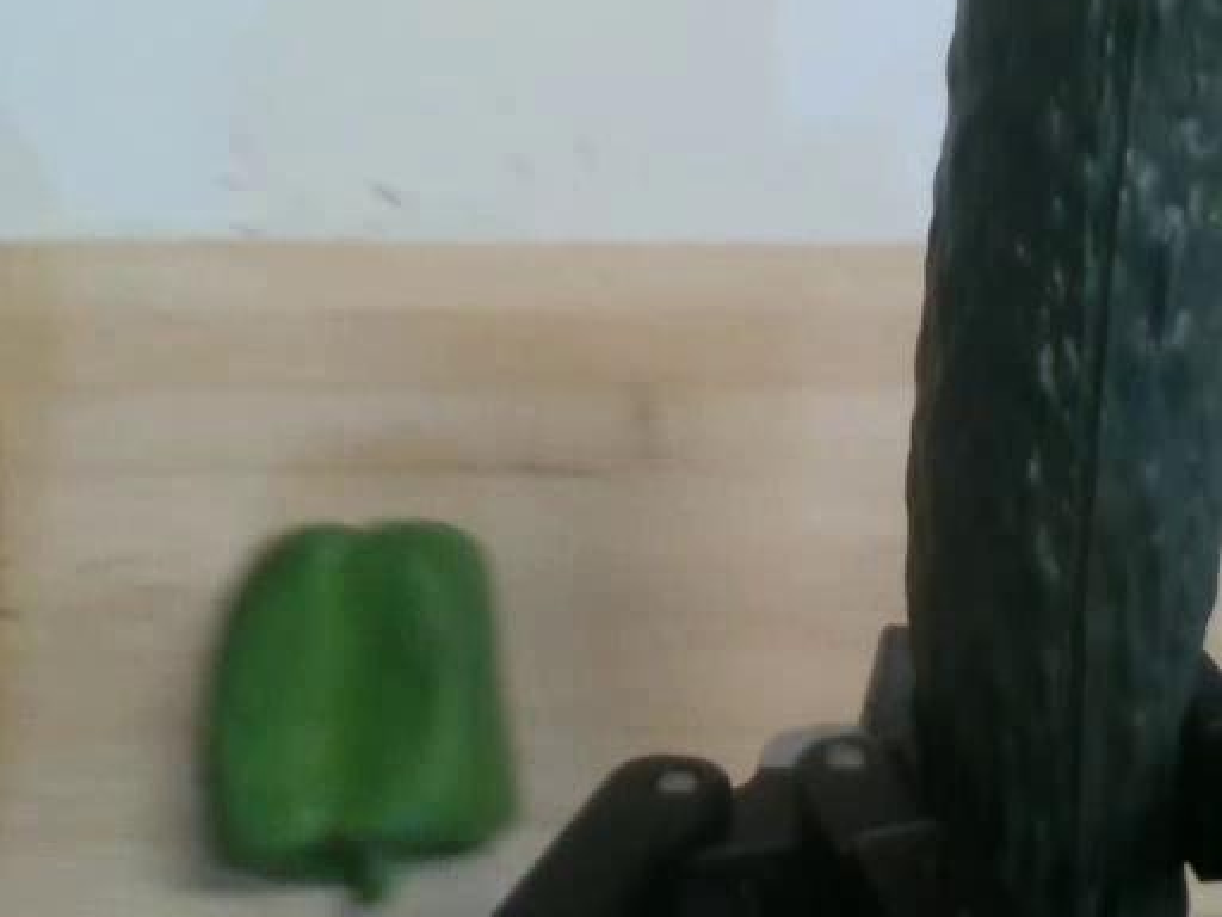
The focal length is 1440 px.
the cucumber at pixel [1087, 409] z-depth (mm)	137
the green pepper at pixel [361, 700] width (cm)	7
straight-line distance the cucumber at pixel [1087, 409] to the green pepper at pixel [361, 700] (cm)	22
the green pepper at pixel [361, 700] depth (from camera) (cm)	32
